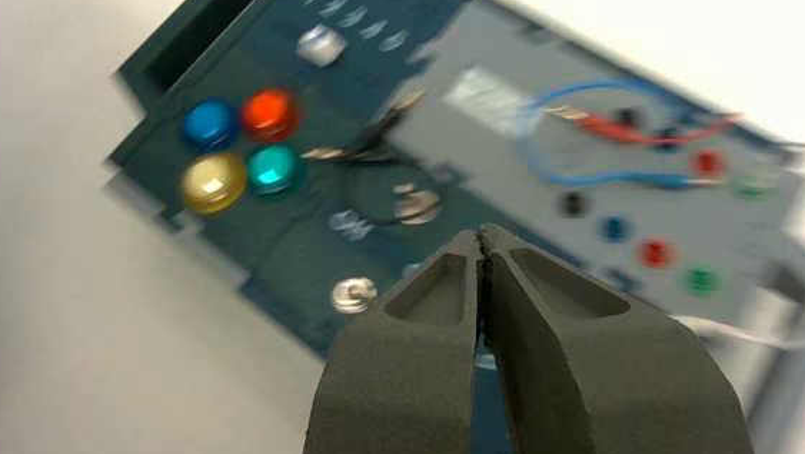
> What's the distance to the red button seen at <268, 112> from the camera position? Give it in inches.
13.1 inches
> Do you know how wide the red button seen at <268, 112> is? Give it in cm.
3.0 centimeters
